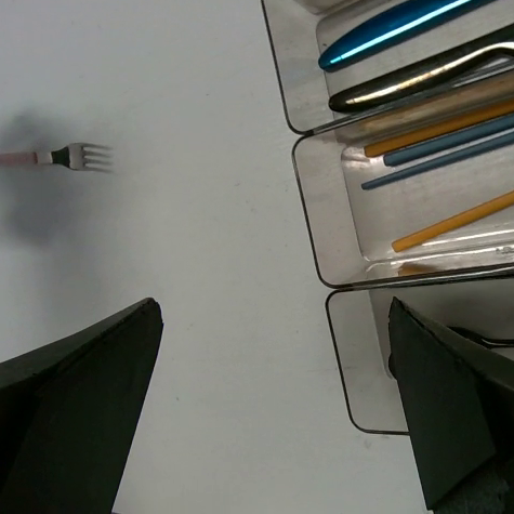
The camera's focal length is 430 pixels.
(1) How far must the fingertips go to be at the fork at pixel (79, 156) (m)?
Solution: ~0.316 m
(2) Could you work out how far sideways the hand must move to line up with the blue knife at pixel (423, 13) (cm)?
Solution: Right by 7.5 cm
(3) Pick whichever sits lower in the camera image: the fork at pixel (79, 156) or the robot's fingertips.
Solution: The robot's fingertips
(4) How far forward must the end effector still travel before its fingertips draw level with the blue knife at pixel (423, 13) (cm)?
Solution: ~16.1 cm
